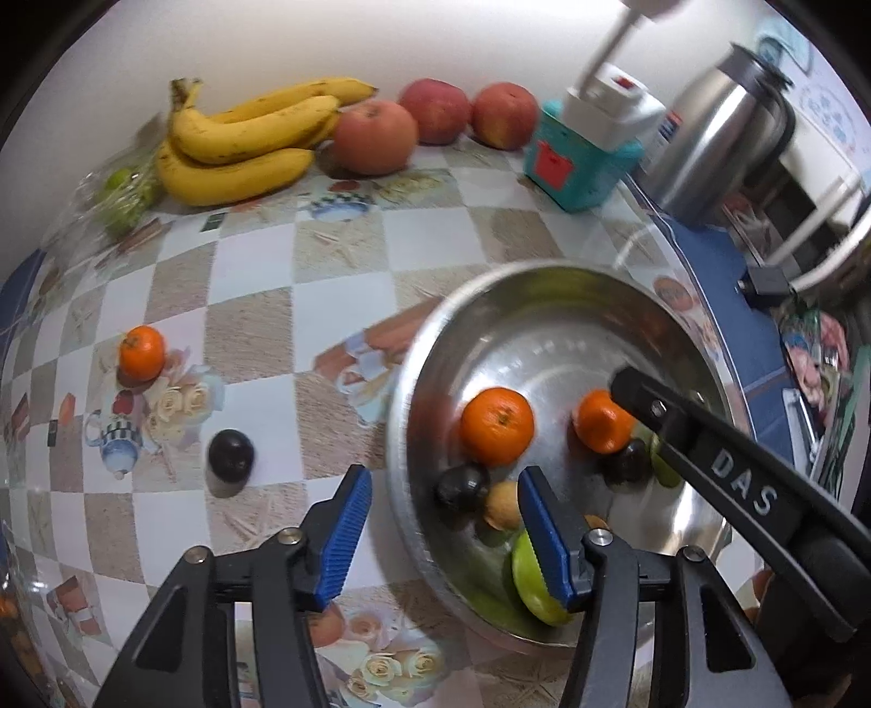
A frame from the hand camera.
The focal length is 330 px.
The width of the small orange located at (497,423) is 3.8cm.
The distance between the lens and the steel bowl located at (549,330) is 21.0cm.
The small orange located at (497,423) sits 15.3cm from the camera.
